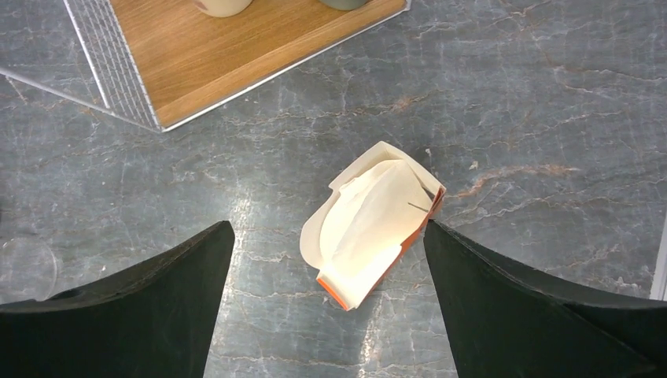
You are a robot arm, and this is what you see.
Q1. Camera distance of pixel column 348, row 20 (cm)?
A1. The camera is 35.4 cm from pixel column 348, row 20.

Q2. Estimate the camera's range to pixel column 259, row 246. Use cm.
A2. 36.5 cm, roughly.

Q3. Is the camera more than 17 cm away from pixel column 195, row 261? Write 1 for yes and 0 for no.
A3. 0

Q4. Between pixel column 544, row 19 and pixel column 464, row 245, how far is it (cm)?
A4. They're about 34.8 cm apart.

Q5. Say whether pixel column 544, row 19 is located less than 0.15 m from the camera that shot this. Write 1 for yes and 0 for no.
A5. 0

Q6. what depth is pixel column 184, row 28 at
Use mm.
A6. 371 mm.

